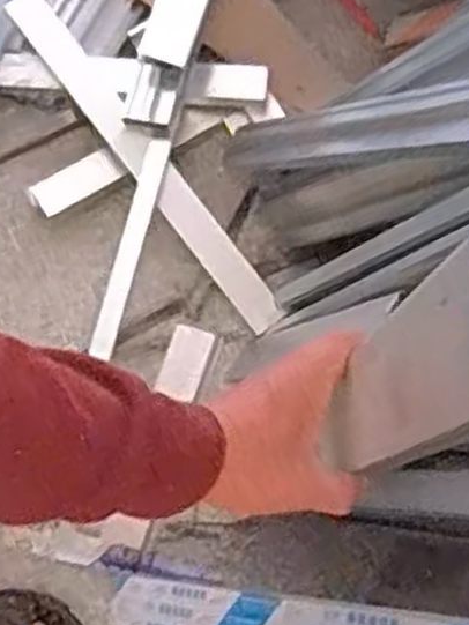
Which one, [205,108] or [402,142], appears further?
[205,108]

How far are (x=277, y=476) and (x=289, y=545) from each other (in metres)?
0.70

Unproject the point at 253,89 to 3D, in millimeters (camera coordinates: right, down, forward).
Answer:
(27, -305, 1261)

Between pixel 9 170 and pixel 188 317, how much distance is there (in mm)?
333

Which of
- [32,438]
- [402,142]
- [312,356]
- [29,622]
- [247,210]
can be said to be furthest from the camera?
[247,210]

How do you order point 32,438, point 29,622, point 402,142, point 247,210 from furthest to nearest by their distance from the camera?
point 247,210 > point 29,622 > point 402,142 > point 32,438

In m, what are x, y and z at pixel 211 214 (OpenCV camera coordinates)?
(-0.031, -0.138, 1.297)

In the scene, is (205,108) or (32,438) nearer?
(32,438)

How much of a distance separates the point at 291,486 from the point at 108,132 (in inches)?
33.36

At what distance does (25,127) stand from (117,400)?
3.094 feet

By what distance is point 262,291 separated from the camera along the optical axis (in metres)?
1.26

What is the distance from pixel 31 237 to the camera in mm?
1285

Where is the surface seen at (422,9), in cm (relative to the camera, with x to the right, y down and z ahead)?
(27.1, -43.6, 131.2)

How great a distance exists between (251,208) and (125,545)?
1.553ft

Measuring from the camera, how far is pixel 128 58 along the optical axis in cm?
126.3

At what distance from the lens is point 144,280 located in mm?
1247

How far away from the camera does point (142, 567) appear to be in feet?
3.84

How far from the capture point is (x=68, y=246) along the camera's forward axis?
126.8cm

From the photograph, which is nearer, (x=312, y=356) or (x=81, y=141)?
(x=312, y=356)

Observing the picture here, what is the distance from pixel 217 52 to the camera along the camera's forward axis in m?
1.29

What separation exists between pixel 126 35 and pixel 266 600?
2.622ft

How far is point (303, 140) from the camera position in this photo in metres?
1.03

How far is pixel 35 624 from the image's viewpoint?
1.14m
